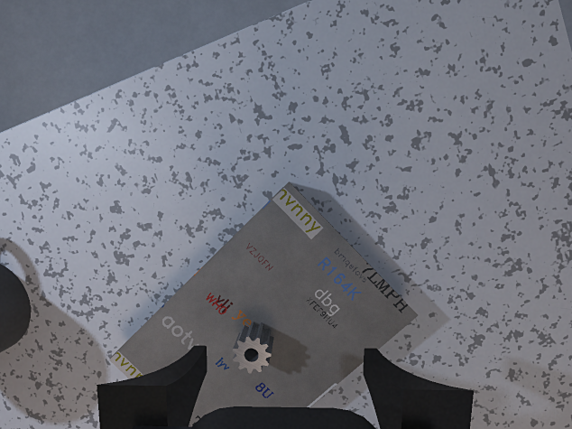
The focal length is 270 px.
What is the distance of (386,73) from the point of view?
21.2 cm

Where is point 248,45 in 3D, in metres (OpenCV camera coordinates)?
(-0.030, -0.136, 0.214)

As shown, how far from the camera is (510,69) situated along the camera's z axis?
207mm

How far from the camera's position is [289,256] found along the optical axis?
206 millimetres

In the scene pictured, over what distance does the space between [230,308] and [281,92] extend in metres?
0.180

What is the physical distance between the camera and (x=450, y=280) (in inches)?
8.93

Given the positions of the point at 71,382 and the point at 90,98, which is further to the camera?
the point at 71,382

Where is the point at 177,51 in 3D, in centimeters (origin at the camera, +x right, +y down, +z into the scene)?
(-36.9, -55.1, 90.0)

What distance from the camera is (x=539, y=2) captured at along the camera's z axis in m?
0.202

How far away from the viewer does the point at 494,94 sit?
0.688 ft

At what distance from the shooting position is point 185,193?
22.9 cm

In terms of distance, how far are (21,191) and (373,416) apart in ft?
1.236

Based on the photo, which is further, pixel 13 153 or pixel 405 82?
pixel 13 153

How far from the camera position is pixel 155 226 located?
9.19 inches

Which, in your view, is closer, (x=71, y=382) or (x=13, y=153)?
(x=13, y=153)

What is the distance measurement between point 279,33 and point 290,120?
68mm

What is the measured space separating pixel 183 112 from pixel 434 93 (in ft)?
0.672
